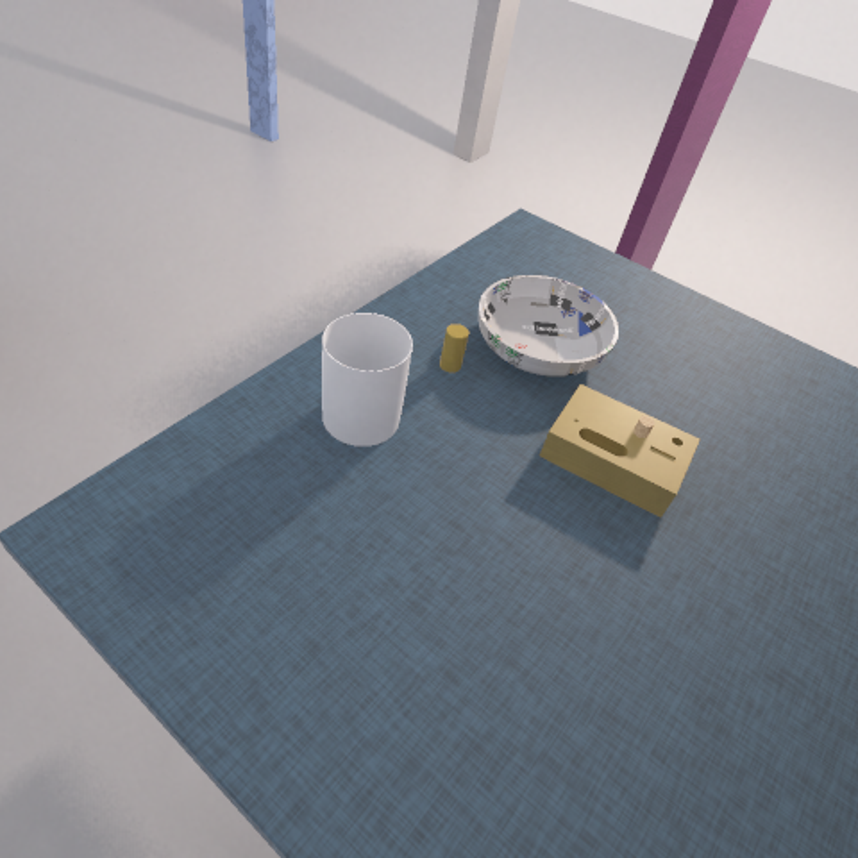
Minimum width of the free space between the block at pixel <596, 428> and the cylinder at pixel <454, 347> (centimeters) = 14.1
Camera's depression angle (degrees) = 47
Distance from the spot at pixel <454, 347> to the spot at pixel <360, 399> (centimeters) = 17.7
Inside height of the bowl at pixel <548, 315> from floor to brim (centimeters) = 4.6
